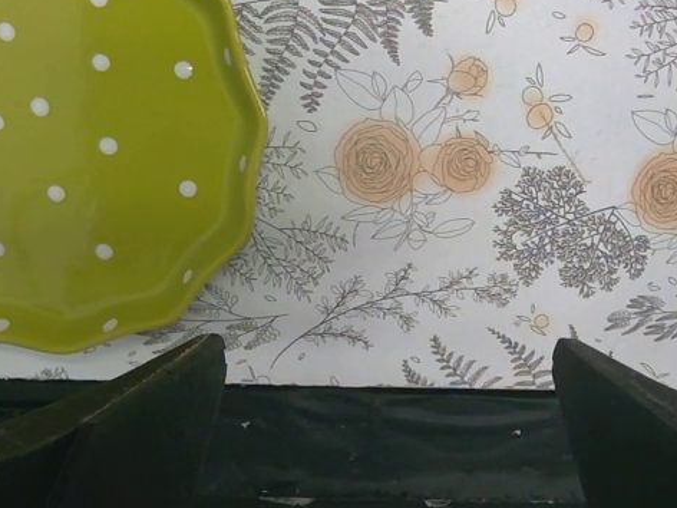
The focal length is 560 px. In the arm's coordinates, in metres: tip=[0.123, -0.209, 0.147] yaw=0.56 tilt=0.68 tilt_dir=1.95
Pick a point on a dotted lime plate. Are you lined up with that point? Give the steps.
Dotted lime plate: pixel (106, 127)
Going straight down, the gripper lands at: (354, 264)
Offset right in the picture: about -0.107 m
Offset up in the picture: about 0.065 m
Picture right, in the arm's axes = (cos(yaw), sin(yaw)) = (cos(0.56), sin(0.56)) = (0.847, 0.531)
Picture up, in the arm's axes = (-sin(yaw), cos(yaw)) = (-0.531, 0.847)
Move = offset right * picture right + offset up * picture up = -0.107 * (0.847, 0.531) + 0.065 * (-0.531, 0.847) = (-0.125, -0.002) m
New position = tip + move = (0.123, -0.209) + (-0.125, -0.002) = (-0.002, -0.211) m
Length of the move = sqrt((-0.125)^2 + (-0.002)^2) = 0.125 m
Lined up (within 0.02 m)? 0.125 >= 0.02, so no
